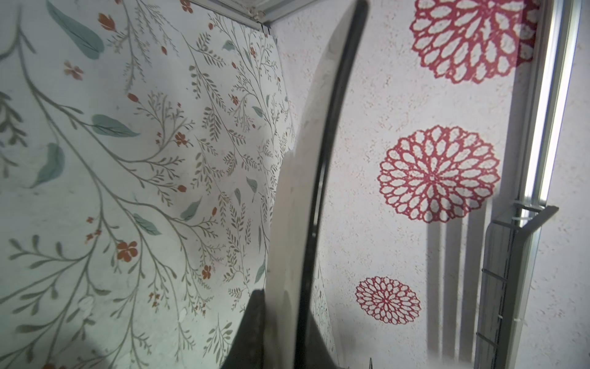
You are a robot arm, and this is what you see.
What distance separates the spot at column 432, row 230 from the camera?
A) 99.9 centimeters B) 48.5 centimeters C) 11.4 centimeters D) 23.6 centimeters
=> B) 48.5 centimeters
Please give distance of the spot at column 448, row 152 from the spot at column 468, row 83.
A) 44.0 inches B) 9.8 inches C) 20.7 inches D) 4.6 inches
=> D) 4.6 inches
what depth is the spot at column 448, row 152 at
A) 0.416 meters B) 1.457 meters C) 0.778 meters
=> A) 0.416 meters
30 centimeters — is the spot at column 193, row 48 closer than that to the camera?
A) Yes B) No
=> A) Yes
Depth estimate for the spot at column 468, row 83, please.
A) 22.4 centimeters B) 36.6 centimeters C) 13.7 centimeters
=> B) 36.6 centimeters
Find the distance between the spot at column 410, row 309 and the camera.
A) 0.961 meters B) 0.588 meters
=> B) 0.588 meters
